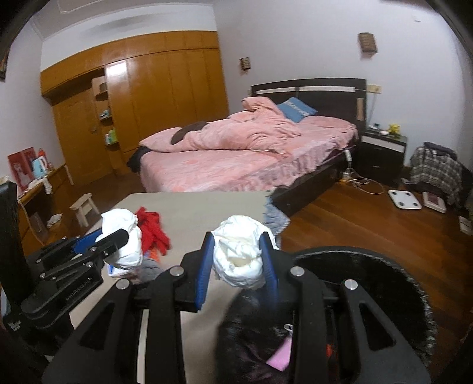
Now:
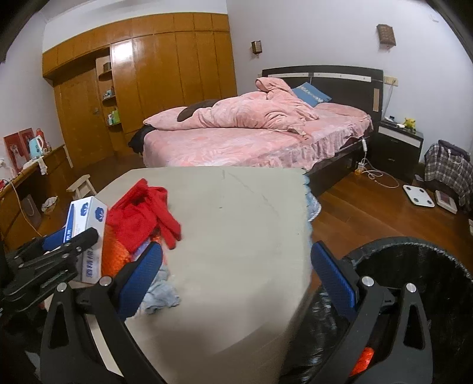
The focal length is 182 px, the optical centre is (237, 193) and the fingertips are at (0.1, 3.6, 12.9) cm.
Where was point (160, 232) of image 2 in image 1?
[155, 244]
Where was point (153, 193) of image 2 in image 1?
[150, 217]
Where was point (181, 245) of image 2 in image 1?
[170, 252]
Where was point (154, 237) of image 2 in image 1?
[152, 247]
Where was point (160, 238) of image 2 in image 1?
[155, 248]
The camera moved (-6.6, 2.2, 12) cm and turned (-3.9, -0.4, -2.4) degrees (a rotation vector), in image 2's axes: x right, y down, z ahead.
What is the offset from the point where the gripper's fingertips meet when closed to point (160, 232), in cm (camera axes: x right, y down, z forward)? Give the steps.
In image 1: (155, 244)
Lens distortion: too large to triangulate
Depth by eye ≈ 26.7 cm
Right of the camera ≈ -12.3 cm
Down from the camera ≈ 6.1 cm
Offset = (right, down, depth) - fingertips = (-12.3, 6.1, 26.7) - (0.1, 3.6, 12.9) = (-12.4, 2.5, 13.8) cm
Is that point where the fingertips would close? no
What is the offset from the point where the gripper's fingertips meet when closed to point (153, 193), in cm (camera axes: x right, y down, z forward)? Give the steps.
In image 1: (150, 217)
Lens distortion: small
With the camera's turn undone = (150, 217) rotated by (3.9, 0.4, 2.4) degrees = (151, 201)
Parallax in y = 201 - 193 = 8 px, too small to triangulate
Depth by eye ≈ 27.2 cm
Right of the camera ≈ -13.5 cm
Down from the camera ≈ 0.0 cm
Offset = (right, down, depth) - fingertips = (-13.5, 0.0, 27.2) - (0.1, 3.6, 12.9) = (-13.6, -3.6, 14.3) cm
Is that point where the fingertips would close? no
